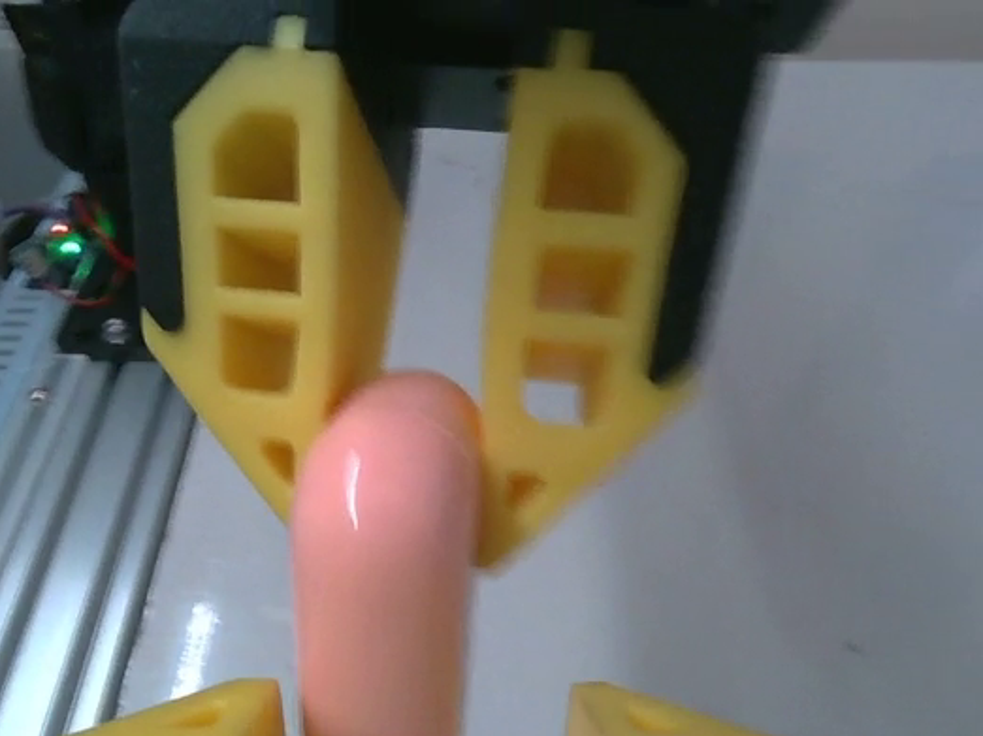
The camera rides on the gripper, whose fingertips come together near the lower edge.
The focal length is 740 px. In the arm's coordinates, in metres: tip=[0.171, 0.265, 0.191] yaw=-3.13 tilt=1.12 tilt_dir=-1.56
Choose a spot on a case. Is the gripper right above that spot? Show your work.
Case: pixel (379, 603)
Spot straight below the gripper: (424, 716)
Offset right in the image ≈ -0.005 m
Offset up in the image ≈ 0.005 m
Image right, in the arm's axes = (cos(yaw), sin(yaw)) = (cos(-3.13), sin(-3.13)) = (-1.000, -0.012)
Image up, in the arm's axes = (-sin(yaw), cos(yaw)) = (0.012, -1.000)
Move = offset right × image right + offset up × image up = -0.005 × (-1.000, -0.012) + 0.005 × (0.012, -1.000) = (0.005, -0.005) m
New position = tip + move = (0.171, 0.265) + (0.005, -0.005) = (0.176, 0.260) m
Length of the move = √(0.005² + (-0.005)²) = 0.007 m
Lined up (within 0.02 m)? 0.007 < 0.02, so yes
